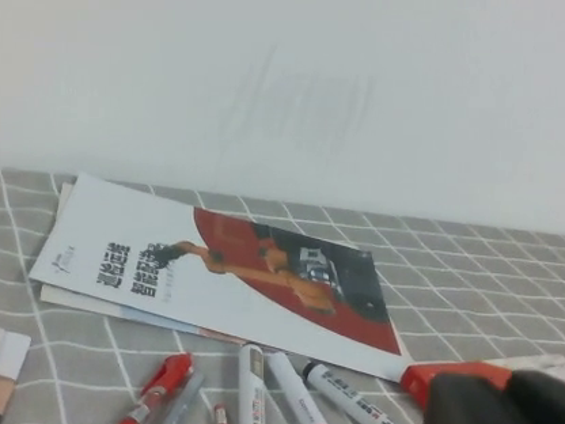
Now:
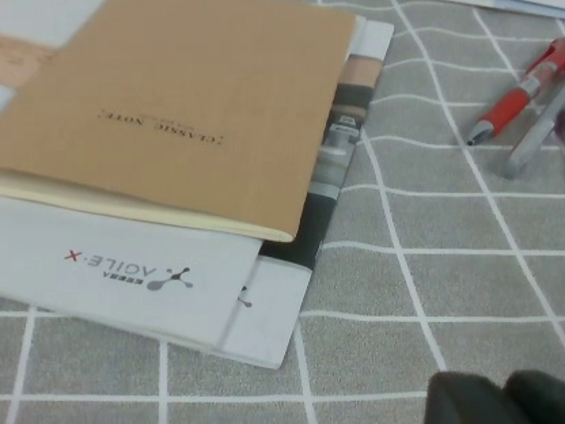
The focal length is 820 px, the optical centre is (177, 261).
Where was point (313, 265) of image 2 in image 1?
out of view
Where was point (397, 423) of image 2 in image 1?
out of view
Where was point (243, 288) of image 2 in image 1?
out of view
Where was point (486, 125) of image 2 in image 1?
out of view
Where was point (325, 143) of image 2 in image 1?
out of view
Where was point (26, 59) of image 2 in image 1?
out of view
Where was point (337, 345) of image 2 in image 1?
out of view
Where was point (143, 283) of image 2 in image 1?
out of view
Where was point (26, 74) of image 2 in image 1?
out of view
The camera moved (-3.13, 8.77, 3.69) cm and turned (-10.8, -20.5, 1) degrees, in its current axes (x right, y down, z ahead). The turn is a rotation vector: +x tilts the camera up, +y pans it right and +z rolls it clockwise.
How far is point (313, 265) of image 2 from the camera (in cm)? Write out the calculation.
In image 1: out of view, so can't triangulate
Estimated depth: about 32.4 cm
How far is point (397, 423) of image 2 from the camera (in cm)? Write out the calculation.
In image 1: out of view, so can't triangulate
Estimated depth: about 27.0 cm
